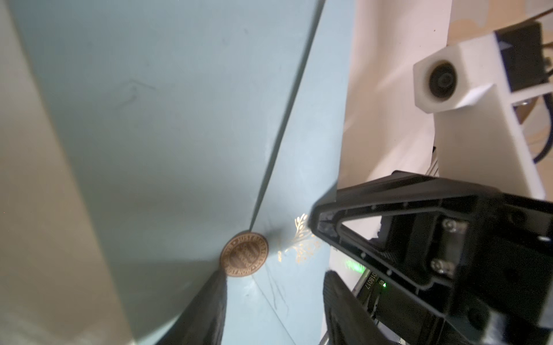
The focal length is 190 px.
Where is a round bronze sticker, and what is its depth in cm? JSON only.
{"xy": [244, 253], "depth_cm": 10.0}
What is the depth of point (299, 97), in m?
0.087
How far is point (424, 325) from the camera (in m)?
0.227
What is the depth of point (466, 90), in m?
0.105
